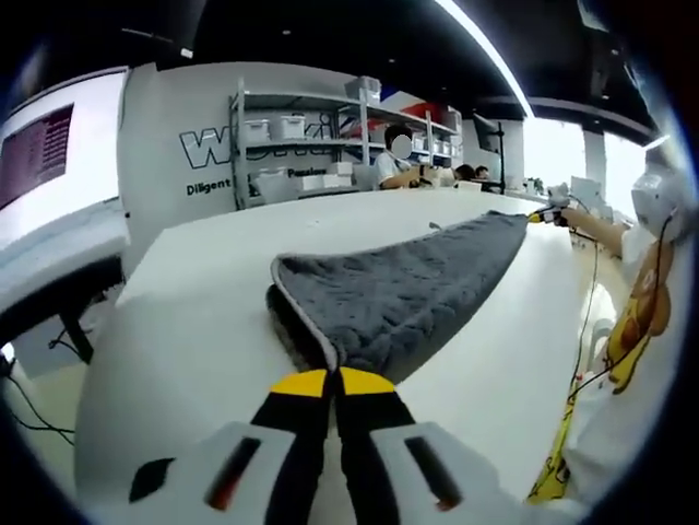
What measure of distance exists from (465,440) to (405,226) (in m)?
0.510

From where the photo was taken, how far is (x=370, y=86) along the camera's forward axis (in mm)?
2346

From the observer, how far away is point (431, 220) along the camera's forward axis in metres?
0.618

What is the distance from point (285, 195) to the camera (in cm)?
166.6

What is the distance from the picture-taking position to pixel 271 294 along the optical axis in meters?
0.212

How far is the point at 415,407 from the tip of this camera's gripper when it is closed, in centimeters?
6.8

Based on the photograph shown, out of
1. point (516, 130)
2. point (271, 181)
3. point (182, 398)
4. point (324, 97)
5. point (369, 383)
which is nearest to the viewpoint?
point (369, 383)

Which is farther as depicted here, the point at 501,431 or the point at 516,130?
the point at 516,130

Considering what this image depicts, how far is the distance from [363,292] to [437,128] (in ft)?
14.227

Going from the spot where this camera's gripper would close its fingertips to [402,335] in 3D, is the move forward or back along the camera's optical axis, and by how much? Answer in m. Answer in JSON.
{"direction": "forward", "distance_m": 0.028}

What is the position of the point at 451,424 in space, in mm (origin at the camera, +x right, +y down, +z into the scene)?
(69, 103, 109)

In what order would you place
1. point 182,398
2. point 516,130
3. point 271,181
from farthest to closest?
point 516,130, point 271,181, point 182,398

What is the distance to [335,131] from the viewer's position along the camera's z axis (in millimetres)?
2838

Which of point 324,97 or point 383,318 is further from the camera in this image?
point 324,97

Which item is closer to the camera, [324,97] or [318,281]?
[318,281]

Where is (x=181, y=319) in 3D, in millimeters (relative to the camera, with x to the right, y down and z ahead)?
(-199, 68, 226)

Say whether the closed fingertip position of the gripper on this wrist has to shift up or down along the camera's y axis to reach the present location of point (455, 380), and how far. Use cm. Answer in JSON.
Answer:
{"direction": "down", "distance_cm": 3.7}

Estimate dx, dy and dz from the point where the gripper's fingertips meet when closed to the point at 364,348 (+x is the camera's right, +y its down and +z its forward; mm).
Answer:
(16, 3, 16)

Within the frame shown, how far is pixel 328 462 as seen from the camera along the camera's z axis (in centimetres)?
9.1

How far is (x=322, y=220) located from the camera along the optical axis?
67.0 cm

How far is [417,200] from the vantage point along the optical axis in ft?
3.236

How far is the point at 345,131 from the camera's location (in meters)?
2.921

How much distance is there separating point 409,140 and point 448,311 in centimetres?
194.4

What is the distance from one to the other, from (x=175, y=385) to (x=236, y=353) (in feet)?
0.227

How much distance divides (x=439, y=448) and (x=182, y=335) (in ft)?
0.852

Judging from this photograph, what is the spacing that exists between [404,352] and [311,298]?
95 mm

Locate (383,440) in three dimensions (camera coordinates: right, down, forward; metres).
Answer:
(0.012, 0.053, 0.054)
